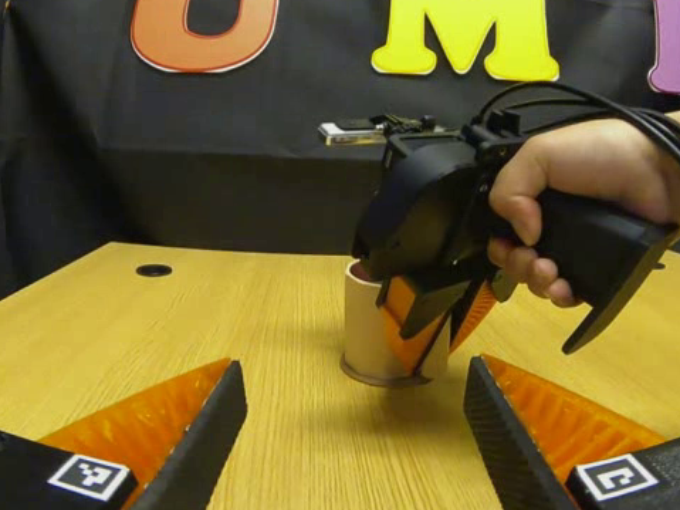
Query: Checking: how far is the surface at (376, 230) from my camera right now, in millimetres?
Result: About 234 mm.
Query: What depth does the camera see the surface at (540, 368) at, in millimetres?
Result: About 356 mm.
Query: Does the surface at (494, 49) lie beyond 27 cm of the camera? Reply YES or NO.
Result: YES.
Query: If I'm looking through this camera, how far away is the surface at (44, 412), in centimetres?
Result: About 24.6 cm.
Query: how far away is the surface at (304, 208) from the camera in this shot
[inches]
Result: About 28.1 in.
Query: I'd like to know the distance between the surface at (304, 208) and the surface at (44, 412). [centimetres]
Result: About 53.4 cm.
